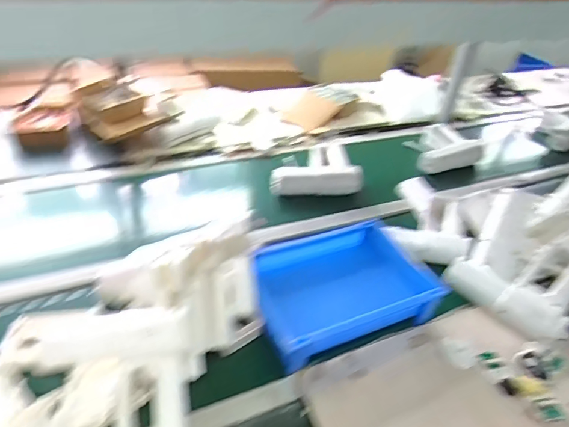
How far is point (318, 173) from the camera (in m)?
1.138
